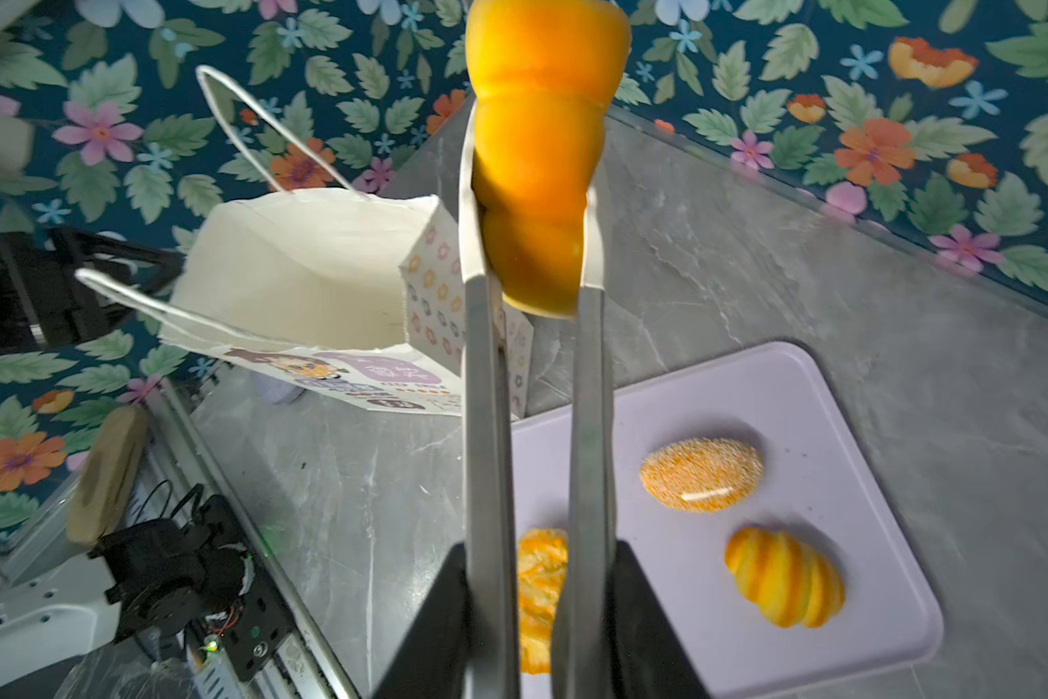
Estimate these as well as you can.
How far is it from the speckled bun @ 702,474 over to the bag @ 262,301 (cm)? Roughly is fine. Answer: Approximately 42 cm.
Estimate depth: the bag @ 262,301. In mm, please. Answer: 396 mm or so.
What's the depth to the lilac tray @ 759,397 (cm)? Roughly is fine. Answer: It's roughly 47 cm from the lens.
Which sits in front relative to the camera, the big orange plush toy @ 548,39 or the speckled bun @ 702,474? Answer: It looks like the big orange plush toy is nearer.
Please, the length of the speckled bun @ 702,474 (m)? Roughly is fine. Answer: That's around 0.11 m.
